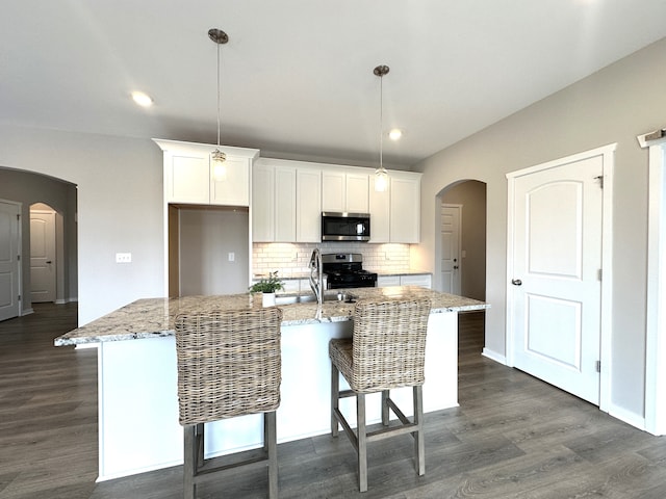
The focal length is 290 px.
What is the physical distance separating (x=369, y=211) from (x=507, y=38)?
2.71m

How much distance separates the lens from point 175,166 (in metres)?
3.34

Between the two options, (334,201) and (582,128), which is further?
(334,201)

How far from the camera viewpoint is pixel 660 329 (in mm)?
1979

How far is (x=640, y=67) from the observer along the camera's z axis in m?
2.08

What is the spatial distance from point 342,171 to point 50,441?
3975mm

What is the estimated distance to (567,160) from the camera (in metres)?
2.55

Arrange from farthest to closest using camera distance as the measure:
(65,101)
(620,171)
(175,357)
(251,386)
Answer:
1. (65,101)
2. (620,171)
3. (175,357)
4. (251,386)

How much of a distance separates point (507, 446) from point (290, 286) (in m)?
2.78

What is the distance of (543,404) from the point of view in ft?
7.82

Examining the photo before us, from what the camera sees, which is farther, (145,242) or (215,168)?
(145,242)

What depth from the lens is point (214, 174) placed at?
2215 mm

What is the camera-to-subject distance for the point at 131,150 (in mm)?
3709

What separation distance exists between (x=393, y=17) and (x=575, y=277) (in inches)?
99.1

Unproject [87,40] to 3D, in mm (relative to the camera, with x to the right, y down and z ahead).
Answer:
(-1662, -1422, 1963)

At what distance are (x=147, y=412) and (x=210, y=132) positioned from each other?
10.2 ft

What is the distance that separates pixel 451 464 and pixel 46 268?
8862 mm

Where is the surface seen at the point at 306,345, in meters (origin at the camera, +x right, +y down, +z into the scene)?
(-0.18, 0.66, 1.98)

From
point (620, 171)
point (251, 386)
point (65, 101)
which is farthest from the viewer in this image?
point (65, 101)

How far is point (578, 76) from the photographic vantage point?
2.42 metres

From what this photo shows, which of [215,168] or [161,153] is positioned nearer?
[215,168]

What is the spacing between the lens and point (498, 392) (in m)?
2.58

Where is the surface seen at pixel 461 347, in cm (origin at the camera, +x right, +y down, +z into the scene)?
(165, 127, 372)
